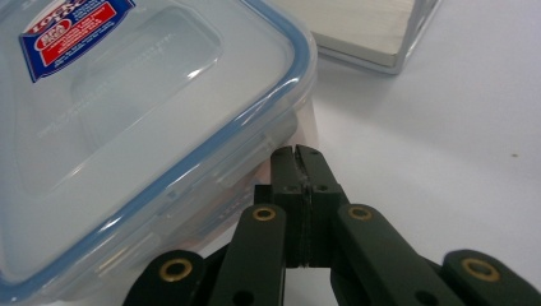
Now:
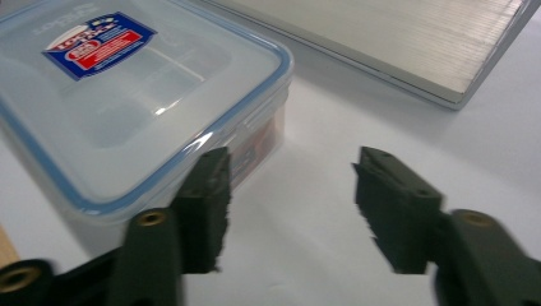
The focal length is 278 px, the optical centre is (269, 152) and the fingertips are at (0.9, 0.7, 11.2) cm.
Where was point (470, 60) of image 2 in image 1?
[405, 13]
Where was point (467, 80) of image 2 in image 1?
[400, 38]
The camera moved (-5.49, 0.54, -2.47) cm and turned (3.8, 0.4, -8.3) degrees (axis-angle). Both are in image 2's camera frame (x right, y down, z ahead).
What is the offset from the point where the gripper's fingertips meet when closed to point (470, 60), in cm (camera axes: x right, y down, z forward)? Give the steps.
In image 1: (405, 13)
Lens distortion: small
With the camera's turn undone = (405, 13) rotated by (-3.8, -0.4, 8.3) degrees = (416, 56)
Shift in x = 416 - 470 = -54 px
Pixels from centre = 416 - 269 = 147 px
Depth = (focal length * move right - pixels from centre * move ahead) / shift = (278 * (-5.49) - 147 * (-2.47)) / (-54) = (-1526.22 - (-363.09)) / (-54) = -1163.13 / (-54) = 21.5 cm
Right of the camera ~ 15.7 cm
Down from the camera ~ -7.2 cm
Offset = (right, down, depth) - fingertips = (15.7, -7.2, 21.5) - (0.9, 0.7, 11.2) = (14.8, -7.9, 10.3) cm
Between the fingers? no
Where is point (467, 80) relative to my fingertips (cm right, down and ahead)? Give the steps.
In image 1: (400, 38)
Lens distortion: small
With the camera's turn undone = (400, 38) rotated by (-3.8, -0.4, 8.3) degrees = (408, 79)
Shift in x = 408 - 467 = -59 px
Pixels from centre = 408 - 269 = 139 px
Depth = (focal length * move right - pixels from centre * move ahead) / shift = (278 * (-5.49) - 139 * (-2.47)) / (-59) = (-1526.22 - (-343.33)) / (-59) = -1182.89 / (-59) = 20.0 cm
Right of the camera = (x - centre x) * depth / focal length = (467 - 269) * 20.0 / 278 = 14.2 cm
Down from the camera = (y - centre y) * depth / focal length = (80 - 152) * 20.0 / 278 = -5.2 cm
Offset = (right, down, depth) - fingertips = (14.2, -5.2, 20.0) - (0.9, 0.7, 11.2) = (13.3, -5.9, 8.8) cm
Between the fingers? no
